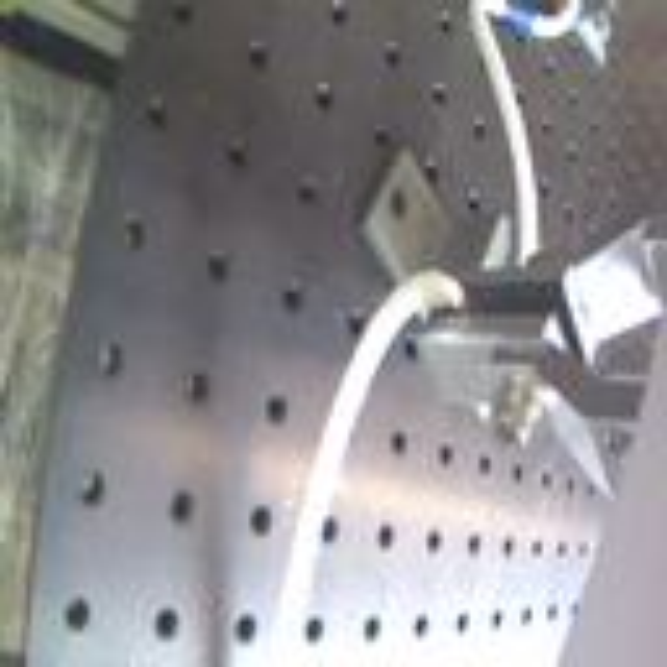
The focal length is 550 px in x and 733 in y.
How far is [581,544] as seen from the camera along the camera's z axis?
264 millimetres

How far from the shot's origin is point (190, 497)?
141mm

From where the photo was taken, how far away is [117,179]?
12.9cm

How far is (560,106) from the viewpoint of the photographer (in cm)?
25.3

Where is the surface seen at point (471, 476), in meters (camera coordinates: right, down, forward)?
(0.054, 0.040, 0.207)

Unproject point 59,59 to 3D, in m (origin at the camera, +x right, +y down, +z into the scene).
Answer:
(-0.127, -0.098, 0.229)

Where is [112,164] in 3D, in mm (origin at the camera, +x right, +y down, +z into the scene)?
(-54, -32, 128)

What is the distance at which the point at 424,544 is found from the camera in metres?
0.191

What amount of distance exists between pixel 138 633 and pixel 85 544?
0.075 feet

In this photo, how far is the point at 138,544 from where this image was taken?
13.1cm

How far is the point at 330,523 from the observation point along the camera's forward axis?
17.0 centimetres

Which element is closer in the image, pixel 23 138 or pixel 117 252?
pixel 117 252

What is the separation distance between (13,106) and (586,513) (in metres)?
0.317

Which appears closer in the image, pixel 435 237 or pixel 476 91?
pixel 435 237

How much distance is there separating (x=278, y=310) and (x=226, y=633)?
0.070 meters

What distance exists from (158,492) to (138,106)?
7.4cm

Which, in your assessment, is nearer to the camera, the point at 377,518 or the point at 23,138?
the point at 377,518

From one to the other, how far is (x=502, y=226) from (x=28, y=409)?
201mm

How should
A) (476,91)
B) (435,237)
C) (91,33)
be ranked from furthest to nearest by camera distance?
(476,91) > (435,237) > (91,33)

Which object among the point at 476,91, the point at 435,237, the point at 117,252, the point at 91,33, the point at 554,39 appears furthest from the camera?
the point at 554,39

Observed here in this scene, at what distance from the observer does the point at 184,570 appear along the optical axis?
139 mm

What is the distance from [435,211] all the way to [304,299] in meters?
0.059

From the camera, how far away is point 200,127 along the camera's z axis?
0.142 metres
